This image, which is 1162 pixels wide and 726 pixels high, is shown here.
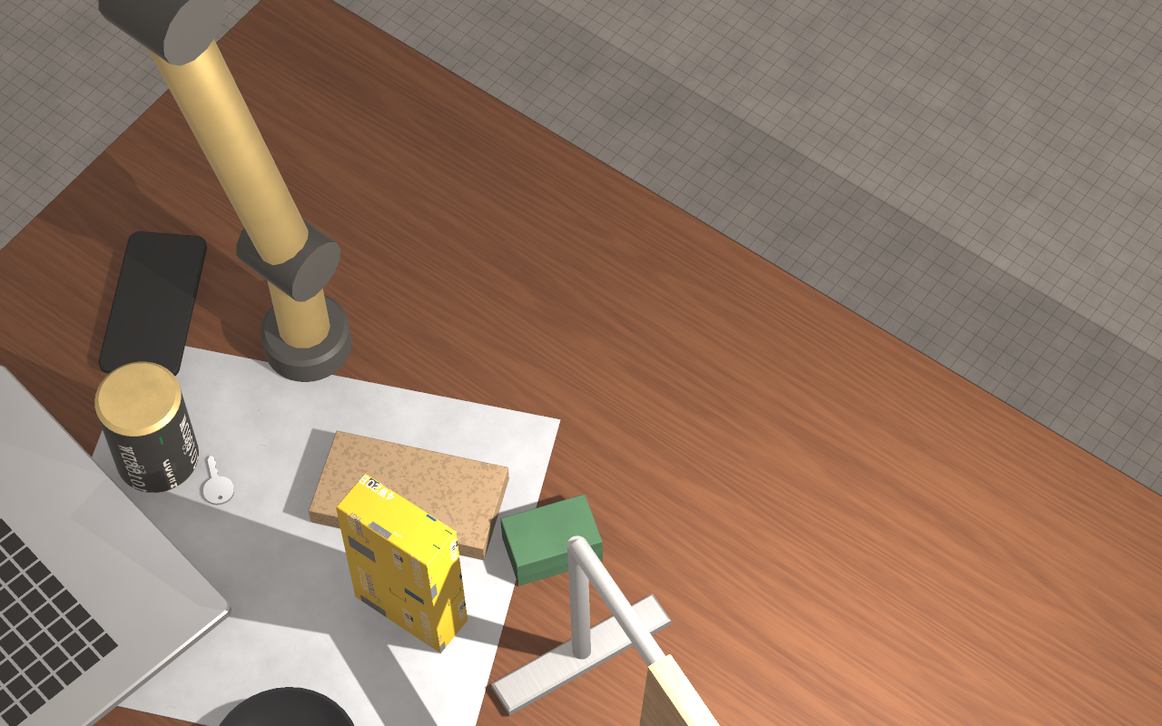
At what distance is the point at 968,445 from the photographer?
2.207 m

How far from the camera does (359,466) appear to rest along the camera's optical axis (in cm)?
217.9

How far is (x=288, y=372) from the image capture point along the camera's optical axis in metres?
2.239

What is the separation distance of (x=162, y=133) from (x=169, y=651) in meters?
0.558

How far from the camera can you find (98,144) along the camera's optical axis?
129.88 inches

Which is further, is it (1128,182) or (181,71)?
(1128,182)

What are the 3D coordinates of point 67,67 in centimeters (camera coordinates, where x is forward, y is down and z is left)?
(336.8, -40.1, 69.7)

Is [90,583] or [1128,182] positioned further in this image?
[1128,182]

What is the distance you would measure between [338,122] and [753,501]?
1.878 feet

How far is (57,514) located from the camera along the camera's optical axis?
7.128 ft

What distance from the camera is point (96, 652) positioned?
6.899 ft

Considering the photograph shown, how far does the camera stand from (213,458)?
221.0 centimetres

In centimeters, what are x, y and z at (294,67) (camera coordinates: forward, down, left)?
(244.2, -29.1, 28.2)

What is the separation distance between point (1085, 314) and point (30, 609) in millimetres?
1524

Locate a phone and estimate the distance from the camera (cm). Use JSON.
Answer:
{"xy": [153, 300], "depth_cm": 229.1}

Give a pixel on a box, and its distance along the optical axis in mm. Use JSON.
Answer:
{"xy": [403, 563], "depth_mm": 1997}

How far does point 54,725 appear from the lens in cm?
206.8

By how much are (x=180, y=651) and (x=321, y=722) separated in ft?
0.463

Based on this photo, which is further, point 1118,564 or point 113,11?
point 1118,564
